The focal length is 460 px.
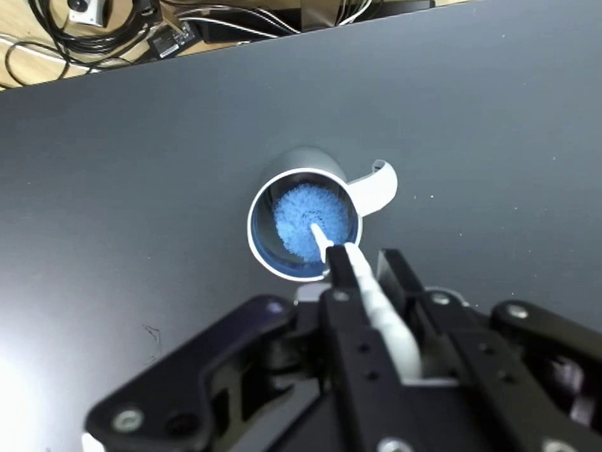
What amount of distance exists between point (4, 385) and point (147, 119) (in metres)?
0.427

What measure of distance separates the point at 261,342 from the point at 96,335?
0.586 m

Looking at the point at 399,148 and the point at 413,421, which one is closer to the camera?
the point at 413,421

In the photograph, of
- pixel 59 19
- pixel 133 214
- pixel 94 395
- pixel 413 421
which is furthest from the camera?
pixel 59 19

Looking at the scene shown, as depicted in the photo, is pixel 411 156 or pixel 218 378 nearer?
pixel 218 378

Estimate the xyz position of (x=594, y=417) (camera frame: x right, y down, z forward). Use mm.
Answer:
(65, 43, 106)

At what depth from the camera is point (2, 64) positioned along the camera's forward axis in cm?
128.6

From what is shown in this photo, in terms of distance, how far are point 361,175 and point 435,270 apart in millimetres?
151

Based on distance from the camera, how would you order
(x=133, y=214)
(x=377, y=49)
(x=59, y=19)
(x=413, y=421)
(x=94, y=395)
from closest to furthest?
(x=413, y=421) → (x=377, y=49) → (x=133, y=214) → (x=94, y=395) → (x=59, y=19)

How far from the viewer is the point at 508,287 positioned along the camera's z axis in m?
0.592

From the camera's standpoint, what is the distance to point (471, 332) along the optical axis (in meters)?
0.107

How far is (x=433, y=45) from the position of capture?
532 mm

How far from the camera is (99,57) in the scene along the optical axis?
1.271 metres

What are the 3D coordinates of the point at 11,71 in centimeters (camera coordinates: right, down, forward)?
(-82.2, -43.8, 128.9)

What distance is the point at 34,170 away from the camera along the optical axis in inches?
22.40

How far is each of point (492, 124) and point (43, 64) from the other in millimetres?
1243

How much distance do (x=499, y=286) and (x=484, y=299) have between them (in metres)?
0.024

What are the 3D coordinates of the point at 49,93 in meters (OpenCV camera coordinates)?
(-0.304, -0.160, 0.549)

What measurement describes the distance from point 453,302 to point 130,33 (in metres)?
1.353

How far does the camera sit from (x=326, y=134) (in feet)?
1.819

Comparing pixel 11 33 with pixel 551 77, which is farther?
pixel 11 33

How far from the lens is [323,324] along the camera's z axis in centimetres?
11.8

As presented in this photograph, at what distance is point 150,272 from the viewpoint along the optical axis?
0.595 meters
